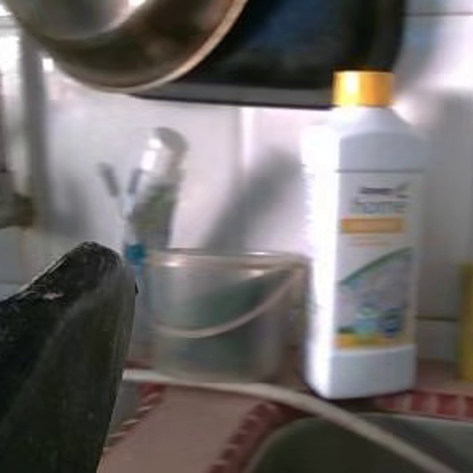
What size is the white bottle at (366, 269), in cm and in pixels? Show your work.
True size ≈ 22.1 cm
Edges: (364, 71), (368, 394)
Size in pixels = √((368 − 364)² + (394 − 71)²) = 323 px
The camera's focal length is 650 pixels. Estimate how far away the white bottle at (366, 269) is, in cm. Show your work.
Distance from the camera = focal length × true size ÷ size in pixels = 650 × 22.1 ÷ 323 = 44.5 cm
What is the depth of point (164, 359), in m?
0.466
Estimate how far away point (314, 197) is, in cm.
44.4
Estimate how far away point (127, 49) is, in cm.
47.3
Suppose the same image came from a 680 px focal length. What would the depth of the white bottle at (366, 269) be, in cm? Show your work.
Distance from the camera = focal length × true size ÷ size in pixels = 680 × 22.1 ÷ 323 = 46.5 cm
